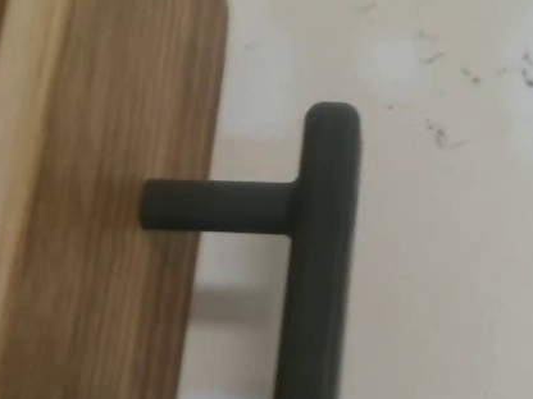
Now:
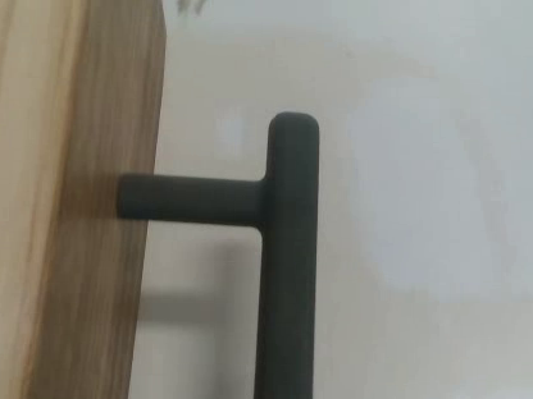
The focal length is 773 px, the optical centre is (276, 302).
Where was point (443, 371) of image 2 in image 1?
out of view
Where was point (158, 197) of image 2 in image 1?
moved
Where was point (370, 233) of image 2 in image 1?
out of view
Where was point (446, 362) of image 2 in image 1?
out of view
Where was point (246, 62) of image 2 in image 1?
out of view
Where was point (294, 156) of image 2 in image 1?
moved
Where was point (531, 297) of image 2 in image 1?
out of view
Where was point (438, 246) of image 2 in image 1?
out of view
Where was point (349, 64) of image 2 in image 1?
out of view
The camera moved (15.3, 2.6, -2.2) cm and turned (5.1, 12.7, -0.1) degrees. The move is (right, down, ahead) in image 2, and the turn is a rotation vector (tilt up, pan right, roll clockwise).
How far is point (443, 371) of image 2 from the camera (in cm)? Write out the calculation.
Same point in image 1: out of view, so can't triangulate
Estimated depth ~ 27.4 cm
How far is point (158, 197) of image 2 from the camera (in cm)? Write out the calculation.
Same point in image 1: it moved, so can't triangulate
Estimated depth ~ 18.7 cm
